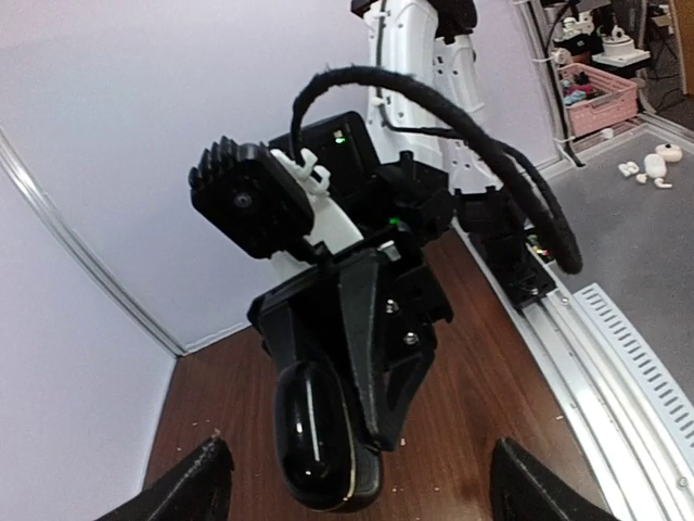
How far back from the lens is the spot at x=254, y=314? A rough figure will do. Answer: 20 cm.
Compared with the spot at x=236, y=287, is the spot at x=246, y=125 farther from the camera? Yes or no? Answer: No.
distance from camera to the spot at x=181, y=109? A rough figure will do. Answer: 55 cm.
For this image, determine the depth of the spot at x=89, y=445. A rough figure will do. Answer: 50 cm.
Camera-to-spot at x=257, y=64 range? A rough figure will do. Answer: 53 cm.
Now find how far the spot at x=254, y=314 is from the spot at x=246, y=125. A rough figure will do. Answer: 49 cm.
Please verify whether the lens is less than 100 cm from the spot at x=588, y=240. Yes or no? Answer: Yes.
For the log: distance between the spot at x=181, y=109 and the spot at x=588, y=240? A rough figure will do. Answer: 70 cm.
